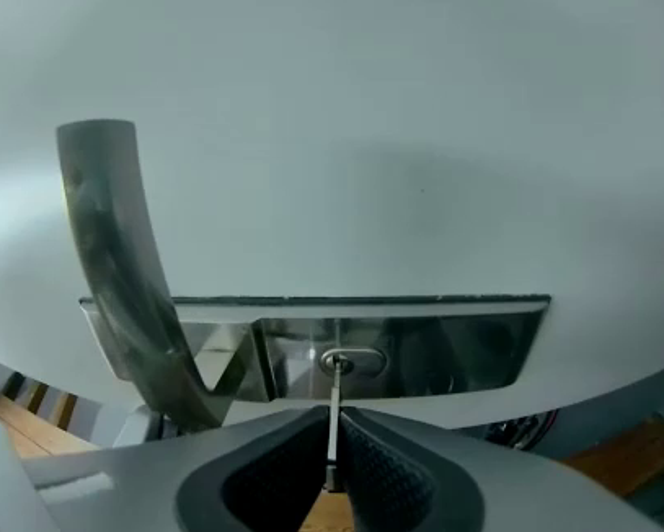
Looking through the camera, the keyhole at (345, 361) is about 15.1 cm away.
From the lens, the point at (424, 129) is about 11.1 cm away.
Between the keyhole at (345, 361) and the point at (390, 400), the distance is 5.3 cm.
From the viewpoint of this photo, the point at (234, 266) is 13.5 cm away.
